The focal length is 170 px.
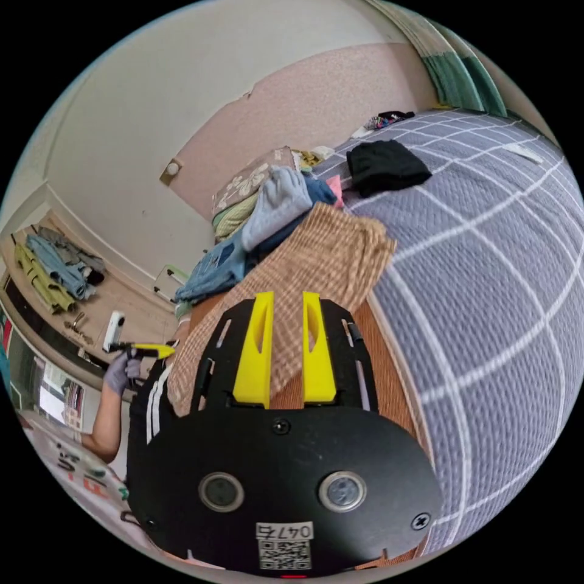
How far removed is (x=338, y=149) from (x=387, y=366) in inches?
38.21

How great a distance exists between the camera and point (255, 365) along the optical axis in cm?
7.1

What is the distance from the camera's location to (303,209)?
316 mm

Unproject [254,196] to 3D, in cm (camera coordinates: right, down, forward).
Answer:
(-15.6, -38.4, 58.6)

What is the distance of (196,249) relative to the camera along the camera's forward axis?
1.190m

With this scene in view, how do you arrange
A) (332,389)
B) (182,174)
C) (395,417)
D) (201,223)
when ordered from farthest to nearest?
(201,223) → (182,174) → (395,417) → (332,389)

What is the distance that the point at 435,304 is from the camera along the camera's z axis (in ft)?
0.542

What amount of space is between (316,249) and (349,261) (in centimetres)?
7.5

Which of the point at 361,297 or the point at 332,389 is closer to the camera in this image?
the point at 332,389

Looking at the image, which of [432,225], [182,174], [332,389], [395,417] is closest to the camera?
[332,389]

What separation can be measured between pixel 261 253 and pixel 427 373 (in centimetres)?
41.6

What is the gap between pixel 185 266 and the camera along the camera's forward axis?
1.302 metres

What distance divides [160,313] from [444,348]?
198.4 centimetres

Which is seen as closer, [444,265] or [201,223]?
[444,265]

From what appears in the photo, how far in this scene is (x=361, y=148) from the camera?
1.336 ft

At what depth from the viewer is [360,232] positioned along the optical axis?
263 mm

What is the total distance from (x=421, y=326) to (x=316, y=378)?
0.171 m

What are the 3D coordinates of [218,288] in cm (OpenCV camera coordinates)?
(-23.6, -2.3, 49.9)

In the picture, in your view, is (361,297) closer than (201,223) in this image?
Yes

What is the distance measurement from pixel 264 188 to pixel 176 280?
1345 mm

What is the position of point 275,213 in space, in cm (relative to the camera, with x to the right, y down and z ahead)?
(-4.0, -17.3, 33.6)

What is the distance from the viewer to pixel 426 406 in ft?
0.404

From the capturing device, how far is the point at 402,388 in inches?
5.84
